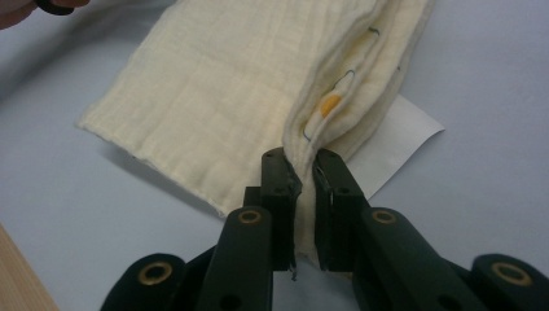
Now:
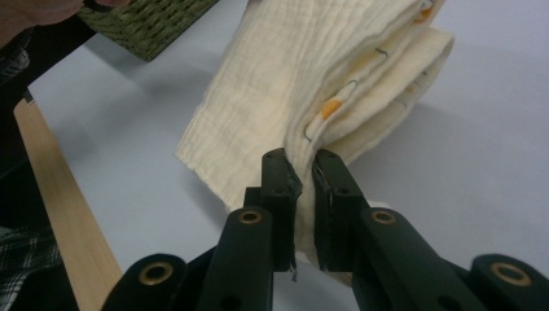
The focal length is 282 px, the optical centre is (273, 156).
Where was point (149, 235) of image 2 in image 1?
[20, 166]
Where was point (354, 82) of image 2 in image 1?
moved
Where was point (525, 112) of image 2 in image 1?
out of view
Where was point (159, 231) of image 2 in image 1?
[30, 159]
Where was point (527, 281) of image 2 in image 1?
on the gripper
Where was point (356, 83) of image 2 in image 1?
moved
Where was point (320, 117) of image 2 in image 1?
moved
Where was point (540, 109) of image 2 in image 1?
out of view
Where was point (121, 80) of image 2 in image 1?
out of view
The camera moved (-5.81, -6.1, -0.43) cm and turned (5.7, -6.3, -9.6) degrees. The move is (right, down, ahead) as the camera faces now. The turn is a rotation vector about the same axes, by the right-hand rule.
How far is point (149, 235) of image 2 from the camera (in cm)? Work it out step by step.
Match in image 1: (20, 166)
Lens distortion: small
With the camera's turn undone = (20, 166) rotated by (-5.7, 6.3, 9.6) degrees = (70, 156)
Disparity in x = 70 - 149 = -79 px
Pixels from centre = 70 - 273 = -203 px
Depth = (focal length * move right - pixels from centre * move ahead) / disparity = (282 * (-5.81) - (-203) * (-0.43)) / (-79) = (-1638.42 - 87.29) / (-79) = -1725.71 / (-79) = 21.8 cm
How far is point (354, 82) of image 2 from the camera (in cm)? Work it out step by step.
Match in image 1: it moved, so can't triangulate
Depth ~ 10.2 cm
